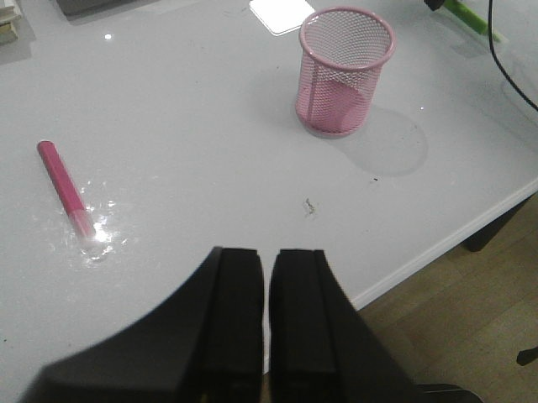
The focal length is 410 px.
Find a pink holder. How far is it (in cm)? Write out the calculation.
Position in the image: (346, 41)
Edge pixels: (302, 54), (375, 84)
Size in pixels = √((375 − 302)² + (84 − 54)²) = 79 px
True size ≈ 7.6 cm
Depth = focal length × true size / size in pixels = 410 × 7.6 / 79 = 39.4 cm
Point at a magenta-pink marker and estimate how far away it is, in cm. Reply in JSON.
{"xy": [73, 206], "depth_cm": 38.2}
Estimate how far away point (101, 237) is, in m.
0.38
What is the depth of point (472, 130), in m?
0.46
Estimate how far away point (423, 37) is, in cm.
53.9
